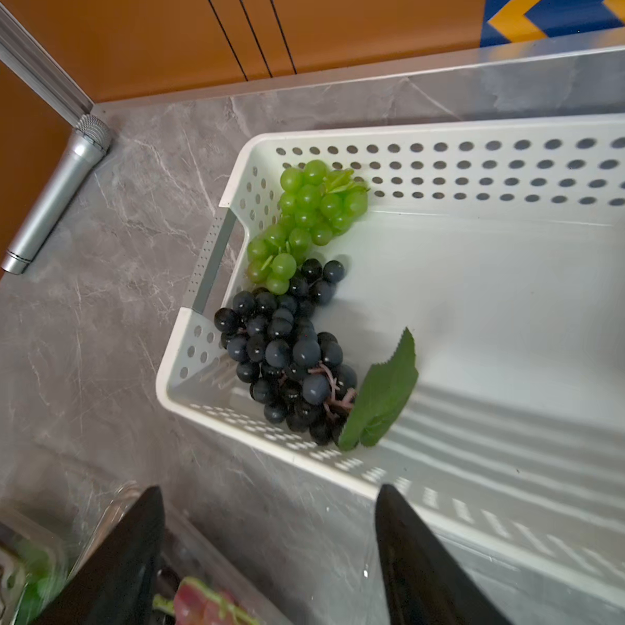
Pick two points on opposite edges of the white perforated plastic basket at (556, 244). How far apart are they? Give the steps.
True span ≈ 21.3 cm
Edges: (468, 123), (468, 540)
Span in pixels = 540 - 123 = 417 px
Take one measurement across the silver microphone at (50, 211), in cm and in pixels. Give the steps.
True span ≈ 23.2 cm
Edges: (15, 274), (101, 121)
Span in pixels = √((101 - 15)² + (274 - 121)²) = 176 px
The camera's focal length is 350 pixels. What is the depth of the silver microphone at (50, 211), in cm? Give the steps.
Depth = focal length · true span / span in pixels = 350 · 23.2 / 176 = 46.1 cm
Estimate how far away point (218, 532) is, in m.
0.277
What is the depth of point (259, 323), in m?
0.262
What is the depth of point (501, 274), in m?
0.257
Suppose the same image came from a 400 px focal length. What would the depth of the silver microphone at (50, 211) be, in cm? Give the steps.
Depth = focal length · true span / span in pixels = 400 · 23.2 / 176 = 52.7 cm
